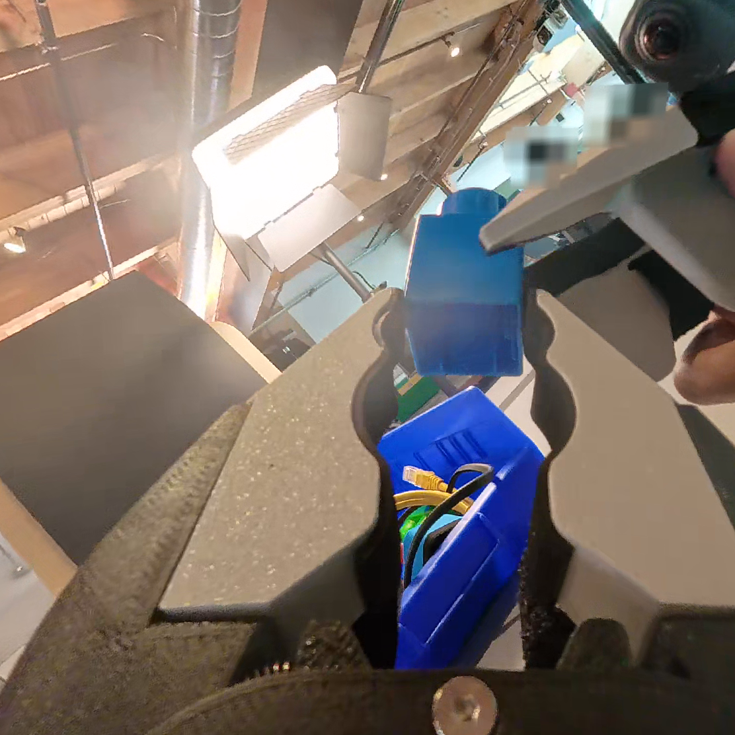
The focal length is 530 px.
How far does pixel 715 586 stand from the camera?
0.193 feet

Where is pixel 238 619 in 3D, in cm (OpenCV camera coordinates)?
(-1.4, 2.9, 6.7)

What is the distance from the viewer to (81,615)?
71 mm

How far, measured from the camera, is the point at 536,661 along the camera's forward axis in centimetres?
22.7

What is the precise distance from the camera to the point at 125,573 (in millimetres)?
75

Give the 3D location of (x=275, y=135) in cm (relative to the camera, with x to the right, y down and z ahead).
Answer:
(-9.6, -27.0, 64.0)

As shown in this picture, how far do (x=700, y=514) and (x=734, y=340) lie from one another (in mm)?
129

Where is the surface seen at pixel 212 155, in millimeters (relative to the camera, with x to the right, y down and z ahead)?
(-176, -259, 685)

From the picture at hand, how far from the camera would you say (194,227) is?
416.4 centimetres

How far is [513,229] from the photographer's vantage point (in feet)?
0.43

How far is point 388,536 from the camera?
7.6 cm

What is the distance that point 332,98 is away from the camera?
2.072 ft

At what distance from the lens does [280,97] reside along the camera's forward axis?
0.68 meters
